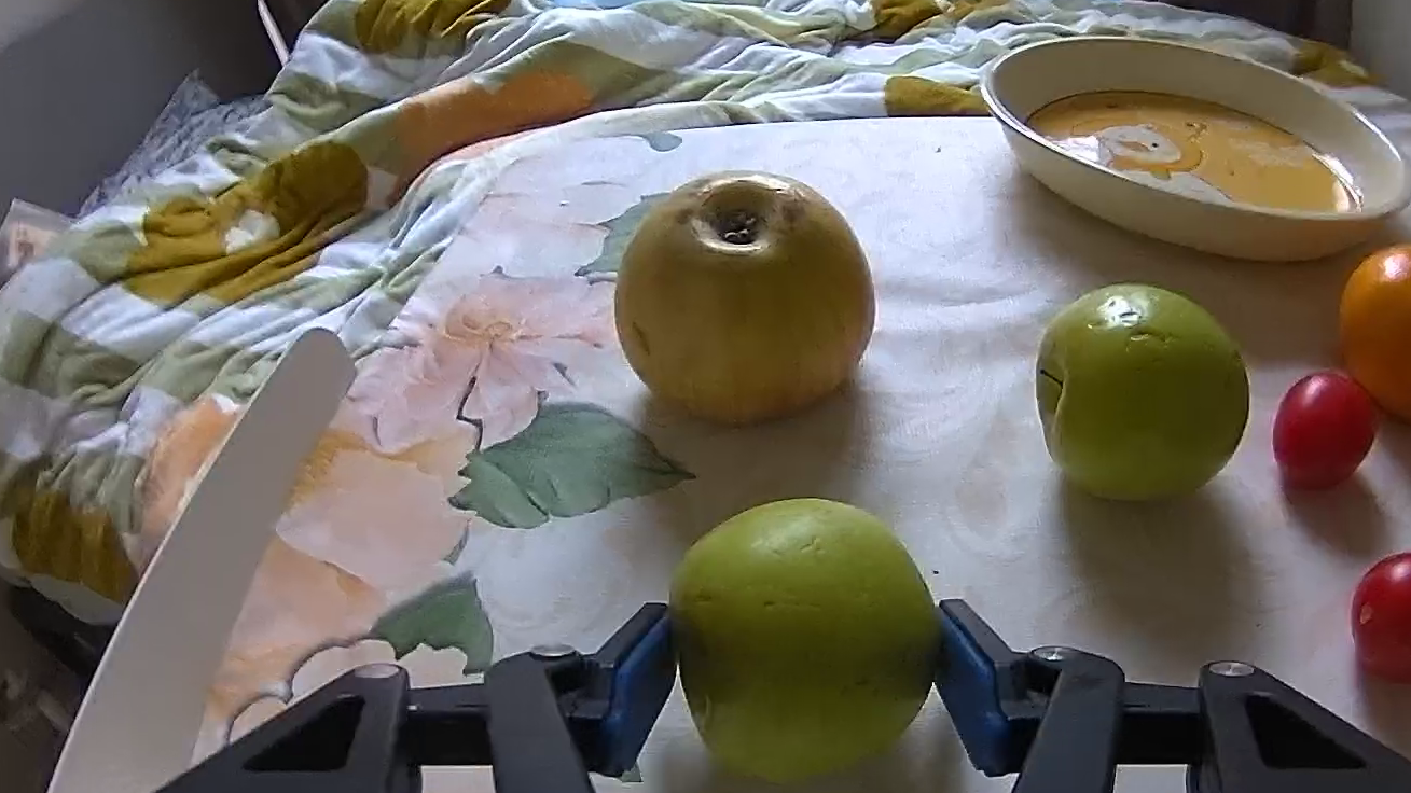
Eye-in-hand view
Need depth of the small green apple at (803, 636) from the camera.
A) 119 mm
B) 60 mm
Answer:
A
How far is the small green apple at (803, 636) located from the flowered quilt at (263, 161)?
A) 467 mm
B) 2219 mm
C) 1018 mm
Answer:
C
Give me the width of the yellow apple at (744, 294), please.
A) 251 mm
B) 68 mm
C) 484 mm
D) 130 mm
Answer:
B
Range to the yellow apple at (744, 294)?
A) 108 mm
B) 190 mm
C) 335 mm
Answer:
B
